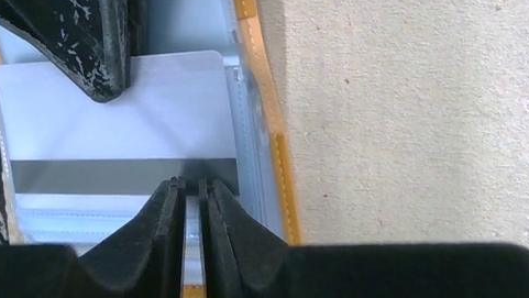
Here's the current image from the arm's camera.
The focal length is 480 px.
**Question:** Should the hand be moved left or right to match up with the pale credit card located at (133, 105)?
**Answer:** left

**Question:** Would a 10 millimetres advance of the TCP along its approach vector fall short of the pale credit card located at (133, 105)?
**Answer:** Yes.

